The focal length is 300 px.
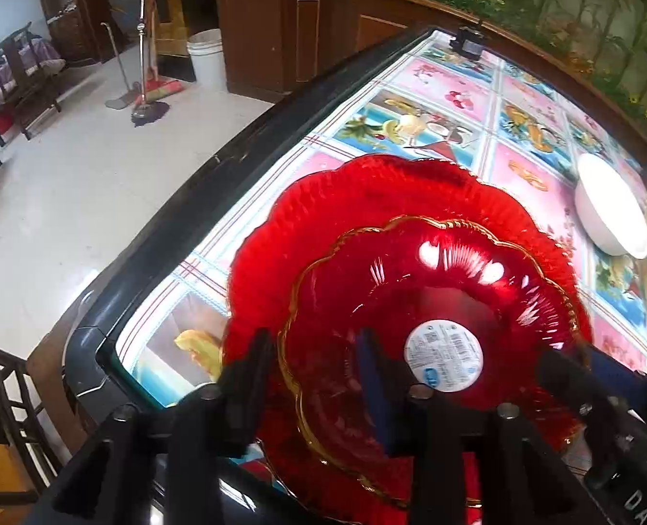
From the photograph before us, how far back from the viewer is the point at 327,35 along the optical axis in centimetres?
115.7

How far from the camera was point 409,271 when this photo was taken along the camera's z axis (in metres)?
0.15

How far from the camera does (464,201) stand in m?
0.16

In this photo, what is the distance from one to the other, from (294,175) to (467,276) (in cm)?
14.3

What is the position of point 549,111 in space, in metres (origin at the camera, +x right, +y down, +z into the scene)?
(0.399, -0.262, 0.357)

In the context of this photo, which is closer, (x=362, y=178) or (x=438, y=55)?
(x=362, y=178)

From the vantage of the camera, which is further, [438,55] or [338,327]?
[438,55]

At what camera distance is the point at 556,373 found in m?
0.10

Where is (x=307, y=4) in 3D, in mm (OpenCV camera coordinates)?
(-61, -1188, 984)

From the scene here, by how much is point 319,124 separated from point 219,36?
175.8 centimetres

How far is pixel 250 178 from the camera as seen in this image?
21.4 cm

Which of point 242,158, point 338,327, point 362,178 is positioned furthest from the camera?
point 242,158

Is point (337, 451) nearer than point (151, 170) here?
Yes

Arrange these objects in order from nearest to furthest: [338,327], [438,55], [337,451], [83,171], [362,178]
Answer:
1. [337,451]
2. [338,327]
3. [362,178]
4. [438,55]
5. [83,171]

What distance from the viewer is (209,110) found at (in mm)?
1453

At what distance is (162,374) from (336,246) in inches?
4.60

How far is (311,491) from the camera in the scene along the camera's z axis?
8.4cm

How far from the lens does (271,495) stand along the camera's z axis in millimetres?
113

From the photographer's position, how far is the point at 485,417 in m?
0.07

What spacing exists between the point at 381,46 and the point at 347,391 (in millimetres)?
483

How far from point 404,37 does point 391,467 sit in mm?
604

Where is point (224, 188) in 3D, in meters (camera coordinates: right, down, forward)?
(-0.073, -0.056, 0.209)

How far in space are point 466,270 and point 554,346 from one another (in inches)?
2.72
